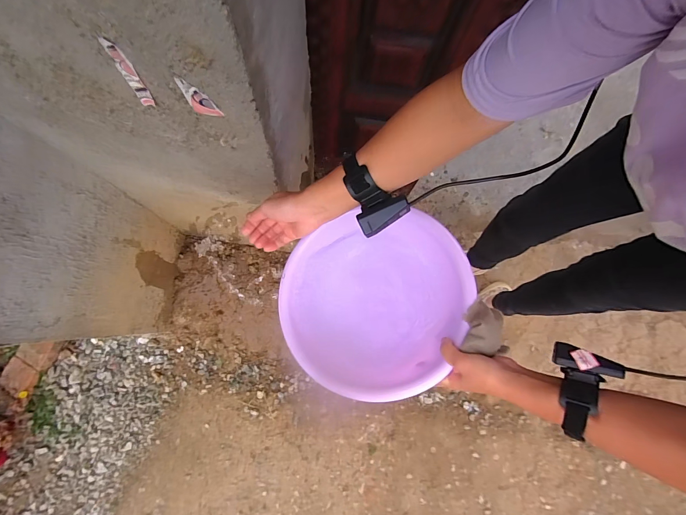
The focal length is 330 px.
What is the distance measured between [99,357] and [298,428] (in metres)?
0.772

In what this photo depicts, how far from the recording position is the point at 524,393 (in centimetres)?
43.2

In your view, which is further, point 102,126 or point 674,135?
point 102,126

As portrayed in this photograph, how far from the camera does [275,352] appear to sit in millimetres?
1191

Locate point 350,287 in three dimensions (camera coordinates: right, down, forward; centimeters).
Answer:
(1.4, 5.8, 65.0)

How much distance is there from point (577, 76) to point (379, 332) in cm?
48.2

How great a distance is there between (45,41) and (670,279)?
3.133ft

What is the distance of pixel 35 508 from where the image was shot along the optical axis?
115.6 centimetres

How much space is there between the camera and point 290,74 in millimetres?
505

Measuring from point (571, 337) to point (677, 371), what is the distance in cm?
36.4

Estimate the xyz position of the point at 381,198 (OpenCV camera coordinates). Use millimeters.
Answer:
(49, -77, 425)

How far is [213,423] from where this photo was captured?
1189 millimetres

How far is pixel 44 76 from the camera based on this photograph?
1.168 feet

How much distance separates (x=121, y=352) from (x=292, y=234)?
3.467 ft

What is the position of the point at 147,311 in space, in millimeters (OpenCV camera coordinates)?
(-600, 163, 983)

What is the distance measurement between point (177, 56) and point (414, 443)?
1.318m

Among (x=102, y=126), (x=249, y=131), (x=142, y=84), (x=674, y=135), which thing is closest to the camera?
(x=674, y=135)

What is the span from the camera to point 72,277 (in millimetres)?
662

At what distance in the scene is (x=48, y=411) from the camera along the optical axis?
1.155 m

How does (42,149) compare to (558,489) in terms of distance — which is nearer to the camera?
(42,149)

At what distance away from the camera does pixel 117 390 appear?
3.818 ft

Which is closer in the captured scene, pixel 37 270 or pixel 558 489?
pixel 37 270

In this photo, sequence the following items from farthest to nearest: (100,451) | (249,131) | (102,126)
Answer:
(100,451), (102,126), (249,131)
